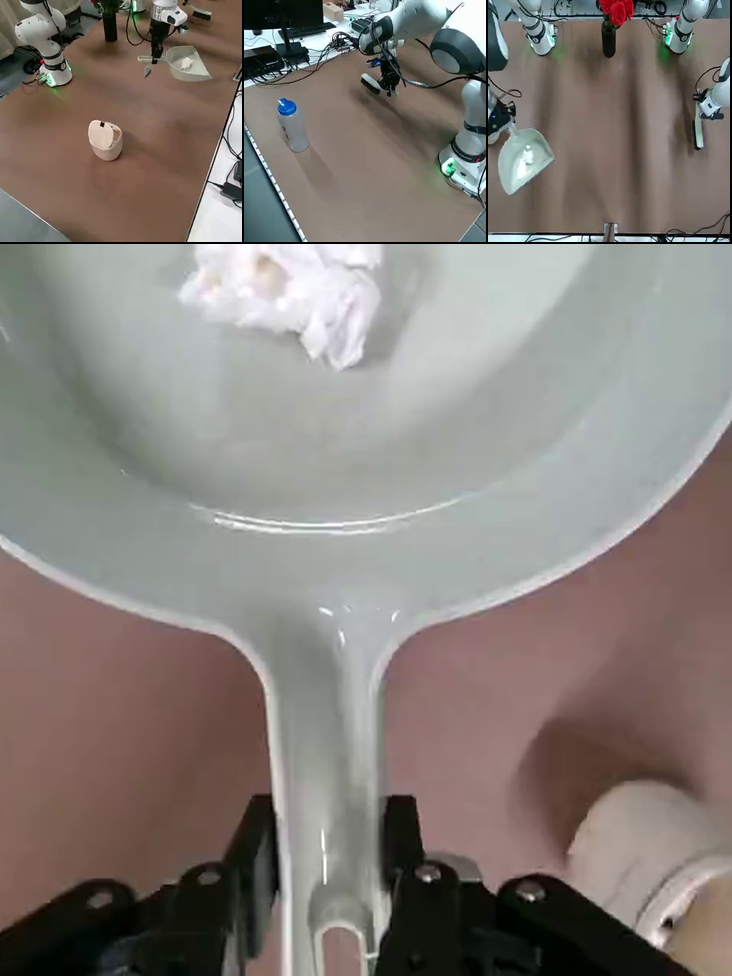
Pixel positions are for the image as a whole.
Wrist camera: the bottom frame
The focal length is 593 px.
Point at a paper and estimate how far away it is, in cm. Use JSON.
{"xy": [284, 289], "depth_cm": 17.8}
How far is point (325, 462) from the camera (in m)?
0.187
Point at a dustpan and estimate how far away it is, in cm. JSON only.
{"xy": [336, 444], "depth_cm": 18.7}
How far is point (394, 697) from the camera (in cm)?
48.1
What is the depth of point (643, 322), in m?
0.161
